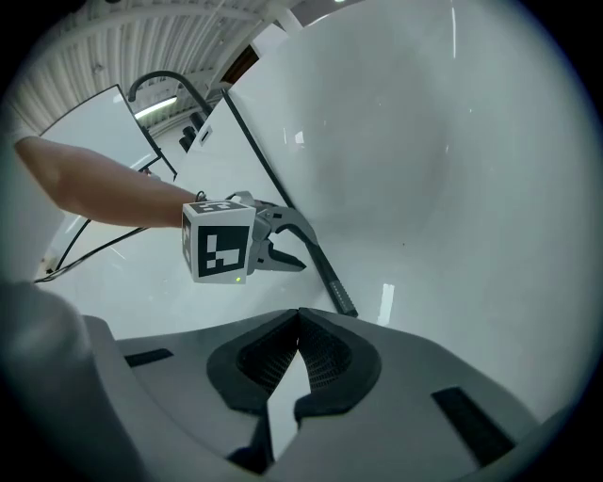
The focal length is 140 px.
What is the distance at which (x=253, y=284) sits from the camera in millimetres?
355

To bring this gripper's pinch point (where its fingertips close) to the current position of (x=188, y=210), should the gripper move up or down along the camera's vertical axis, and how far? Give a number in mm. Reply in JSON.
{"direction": "up", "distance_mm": 81}

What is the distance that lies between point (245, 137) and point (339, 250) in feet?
1.141

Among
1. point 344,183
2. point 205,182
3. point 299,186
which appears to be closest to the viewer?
point 344,183

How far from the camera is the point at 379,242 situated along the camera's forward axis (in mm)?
219

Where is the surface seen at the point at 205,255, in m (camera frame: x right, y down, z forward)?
(-0.095, 0.018, 0.130)

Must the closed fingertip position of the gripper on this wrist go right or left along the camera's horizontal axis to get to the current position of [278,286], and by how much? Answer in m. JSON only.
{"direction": "left", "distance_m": 0.042}

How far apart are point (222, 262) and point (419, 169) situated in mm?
280

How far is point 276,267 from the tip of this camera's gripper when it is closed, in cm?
12.4

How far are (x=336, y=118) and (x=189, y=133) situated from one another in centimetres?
64.0

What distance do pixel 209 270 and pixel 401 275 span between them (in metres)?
0.272

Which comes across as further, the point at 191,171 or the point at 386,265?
the point at 191,171

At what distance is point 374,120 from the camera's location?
0.159 metres

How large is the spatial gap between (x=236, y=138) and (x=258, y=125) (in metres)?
0.094

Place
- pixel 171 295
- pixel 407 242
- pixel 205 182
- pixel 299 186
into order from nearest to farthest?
pixel 407 242, pixel 299 186, pixel 205 182, pixel 171 295

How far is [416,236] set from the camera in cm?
18.0

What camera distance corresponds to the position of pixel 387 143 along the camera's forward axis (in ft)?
0.541

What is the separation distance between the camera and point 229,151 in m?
0.352

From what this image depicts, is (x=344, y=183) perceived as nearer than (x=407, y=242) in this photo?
No

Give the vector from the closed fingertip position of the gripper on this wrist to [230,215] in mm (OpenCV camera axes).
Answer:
(-64, -76, 30)

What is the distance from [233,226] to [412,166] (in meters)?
0.246

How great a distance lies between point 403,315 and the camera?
19.3 cm

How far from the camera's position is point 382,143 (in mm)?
170

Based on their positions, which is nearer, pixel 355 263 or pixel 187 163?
pixel 355 263

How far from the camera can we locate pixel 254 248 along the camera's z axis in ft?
0.647

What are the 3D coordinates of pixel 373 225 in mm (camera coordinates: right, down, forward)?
(123, -21, 221)

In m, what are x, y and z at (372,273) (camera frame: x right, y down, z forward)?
(0.127, 0.062, 0.229)
